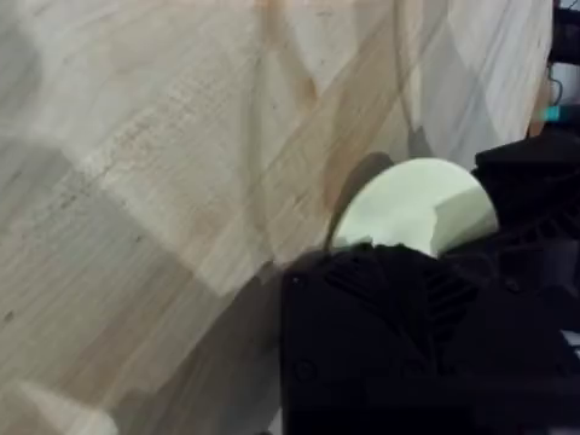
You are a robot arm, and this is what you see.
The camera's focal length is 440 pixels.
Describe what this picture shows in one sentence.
A black gripper is at a pale yellow-green round object on a light wooden surface, with shadows falling across the wood.
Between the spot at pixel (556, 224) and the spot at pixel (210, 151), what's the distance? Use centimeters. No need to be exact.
Roughly 18 centimetres in a straight line.
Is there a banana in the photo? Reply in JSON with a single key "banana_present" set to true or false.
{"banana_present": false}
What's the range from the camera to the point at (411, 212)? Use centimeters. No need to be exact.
The point at (411, 212) sits about 21 centimetres away.
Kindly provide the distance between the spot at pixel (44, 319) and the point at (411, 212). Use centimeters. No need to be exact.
Somewhere around 16 centimetres.
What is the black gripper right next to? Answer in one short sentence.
It is right next to a pale, rounded object.
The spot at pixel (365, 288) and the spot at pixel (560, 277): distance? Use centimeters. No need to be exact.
It comes to 12 centimetres.
